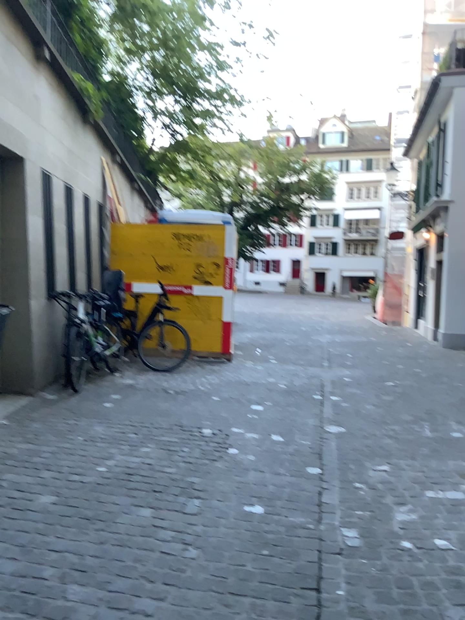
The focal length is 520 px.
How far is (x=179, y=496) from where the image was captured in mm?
2961

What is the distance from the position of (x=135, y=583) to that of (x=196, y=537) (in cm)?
45

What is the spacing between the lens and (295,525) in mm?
2709

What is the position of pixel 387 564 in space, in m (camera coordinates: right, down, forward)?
(0.71, 1.19, 2.35)

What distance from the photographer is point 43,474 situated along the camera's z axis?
317 centimetres

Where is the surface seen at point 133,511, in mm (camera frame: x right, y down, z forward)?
(-524, 1107, 2746)

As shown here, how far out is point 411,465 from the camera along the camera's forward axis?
3.60 m

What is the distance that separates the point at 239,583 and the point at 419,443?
2347 millimetres

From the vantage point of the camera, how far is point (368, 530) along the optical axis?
268 cm

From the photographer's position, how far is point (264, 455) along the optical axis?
3.74 metres

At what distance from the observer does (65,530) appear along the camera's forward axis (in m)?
2.50

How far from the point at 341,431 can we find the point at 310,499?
4.63 ft

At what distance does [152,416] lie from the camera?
456cm

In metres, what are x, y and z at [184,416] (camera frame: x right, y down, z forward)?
(-0.42, 1.01, 4.61)

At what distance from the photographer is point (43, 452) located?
11.7ft
